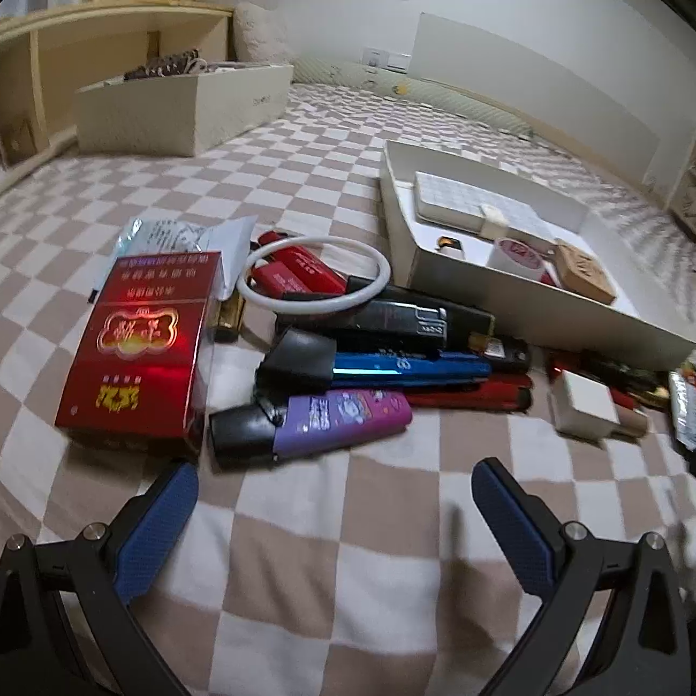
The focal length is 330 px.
### Looking at the purple lighter at pixel column 256, row 433, how wide is it, in millimeters?
23

### Which is more close to camera, the white storage box at pixel column 179, row 114 or the red cigarette pack at pixel column 134, row 392?
red cigarette pack

### distance from the tape roll at pixel column 515, row 257 to the red cigarette pack at pixel column 134, row 392, in millimeters?
258

